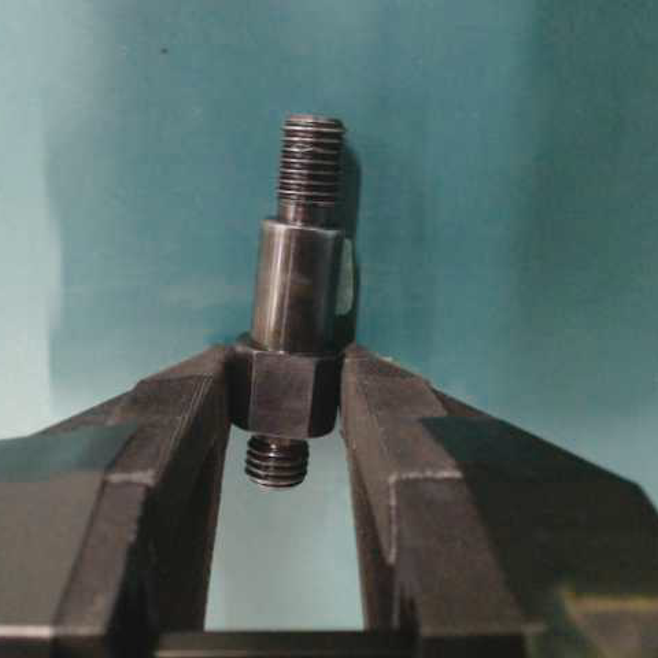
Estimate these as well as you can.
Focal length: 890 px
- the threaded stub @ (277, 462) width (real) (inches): 0.4
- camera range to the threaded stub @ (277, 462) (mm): 161
